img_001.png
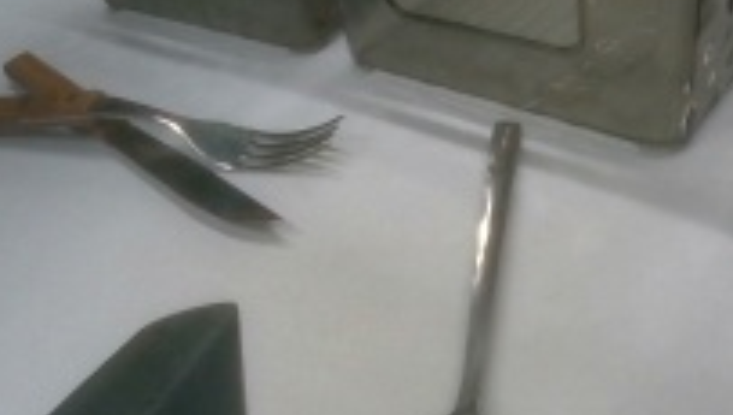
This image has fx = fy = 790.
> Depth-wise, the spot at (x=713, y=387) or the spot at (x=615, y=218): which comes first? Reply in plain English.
Of the spot at (x=713, y=387) and the spot at (x=615, y=218), the camera is closer to the spot at (x=713, y=387).
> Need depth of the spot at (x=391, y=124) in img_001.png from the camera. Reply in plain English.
The spot at (x=391, y=124) in img_001.png sits 31 centimeters from the camera.
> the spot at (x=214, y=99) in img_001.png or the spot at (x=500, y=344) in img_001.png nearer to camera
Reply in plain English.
Comparing the spot at (x=214, y=99) in img_001.png and the spot at (x=500, y=344) in img_001.png, the smaller distance from the camera belongs to the spot at (x=500, y=344) in img_001.png.
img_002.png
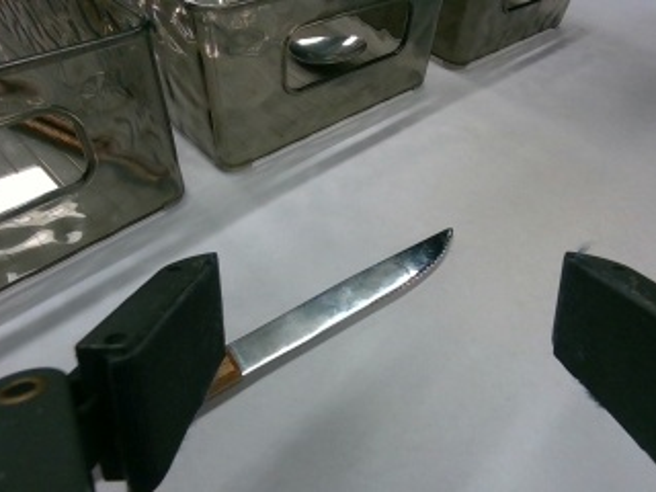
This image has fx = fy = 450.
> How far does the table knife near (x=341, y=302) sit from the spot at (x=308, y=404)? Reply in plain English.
The 3D distance between the spot at (x=308, y=404) and the table knife near (x=341, y=302) comes to 4 centimeters.
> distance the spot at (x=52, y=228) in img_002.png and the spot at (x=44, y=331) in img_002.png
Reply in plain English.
A string stretched from the spot at (x=52, y=228) in img_002.png to the spot at (x=44, y=331) in img_002.png would measure 4 centimeters.
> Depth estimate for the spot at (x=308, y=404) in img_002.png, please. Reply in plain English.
The distance from the camera to the spot at (x=308, y=404) in img_002.png is 14 centimeters.
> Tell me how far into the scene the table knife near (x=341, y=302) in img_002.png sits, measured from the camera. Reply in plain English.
The range from the camera to the table knife near (x=341, y=302) in img_002.png is 17 centimeters.
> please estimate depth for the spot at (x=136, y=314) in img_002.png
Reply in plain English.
The camera sees the spot at (x=136, y=314) in img_002.png at a depth of 7 centimeters.
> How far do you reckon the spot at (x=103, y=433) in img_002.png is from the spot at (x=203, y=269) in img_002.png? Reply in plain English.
A string stretched from the spot at (x=103, y=433) in img_002.png to the spot at (x=203, y=269) in img_002.png would measure 3 centimeters.
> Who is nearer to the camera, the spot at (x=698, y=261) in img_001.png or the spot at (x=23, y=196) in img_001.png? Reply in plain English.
Comparing the spot at (x=698, y=261) in img_001.png with the spot at (x=23, y=196) in img_001.png, the nearer to the camera is the spot at (x=698, y=261) in img_001.png.
